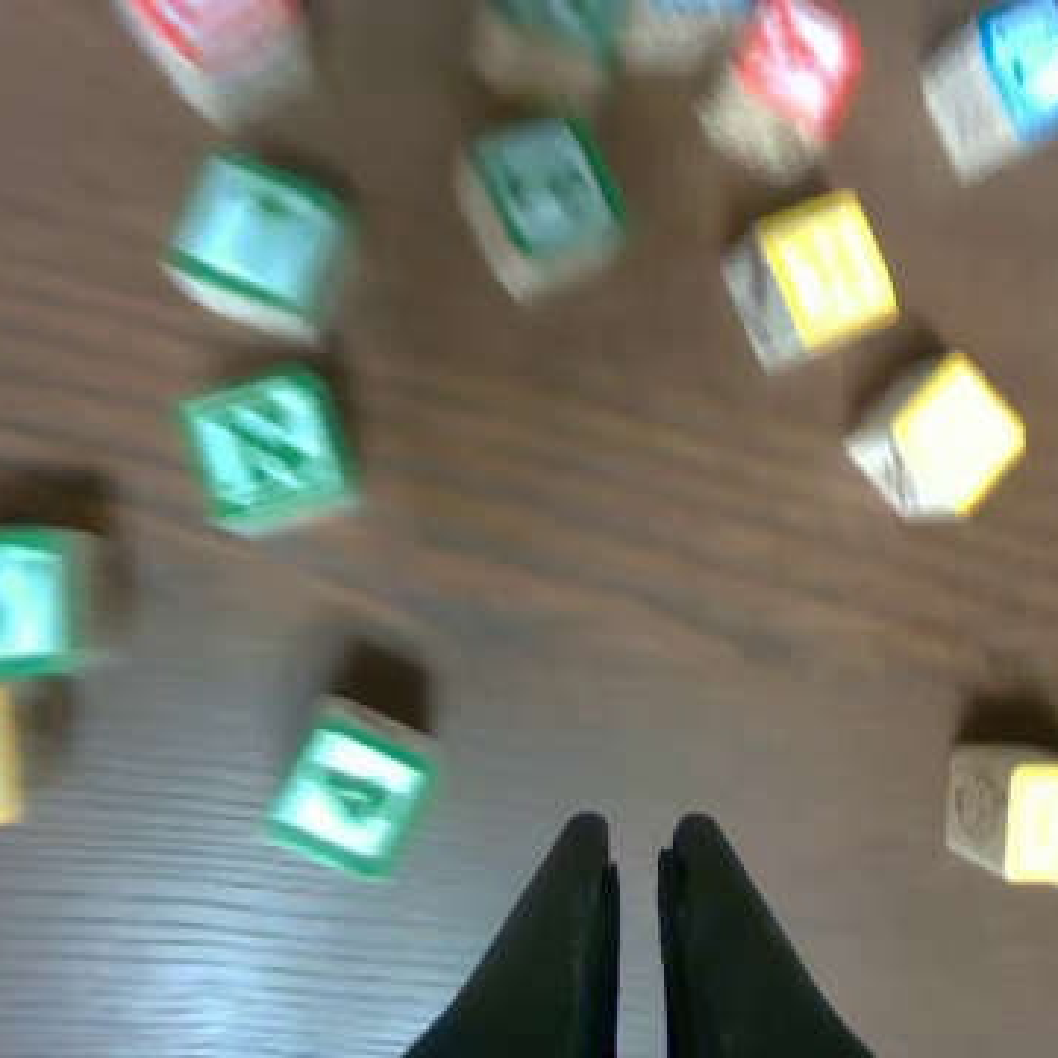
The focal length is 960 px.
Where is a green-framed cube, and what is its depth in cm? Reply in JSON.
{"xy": [263, 427], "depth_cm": 21.3}
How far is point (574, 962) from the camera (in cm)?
6.7
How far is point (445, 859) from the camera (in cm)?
25.0
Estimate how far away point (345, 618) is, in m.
0.245
